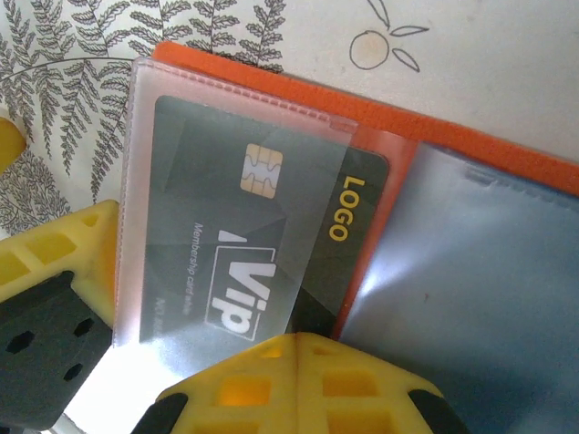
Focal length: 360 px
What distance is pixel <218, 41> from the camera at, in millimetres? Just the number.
93
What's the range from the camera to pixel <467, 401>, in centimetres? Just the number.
7.8
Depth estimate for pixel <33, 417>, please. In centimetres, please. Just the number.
10.0
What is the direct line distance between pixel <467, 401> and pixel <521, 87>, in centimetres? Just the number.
6.6
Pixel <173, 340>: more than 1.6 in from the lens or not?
Yep.
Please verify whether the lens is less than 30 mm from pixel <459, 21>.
Nope.
